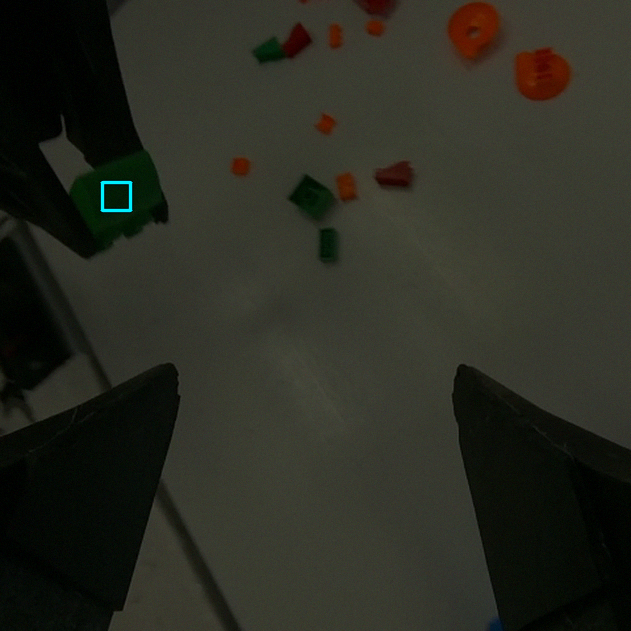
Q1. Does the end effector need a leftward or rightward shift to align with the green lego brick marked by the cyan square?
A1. From what I can see, left.

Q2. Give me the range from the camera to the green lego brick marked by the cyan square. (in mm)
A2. It's about 208mm away.

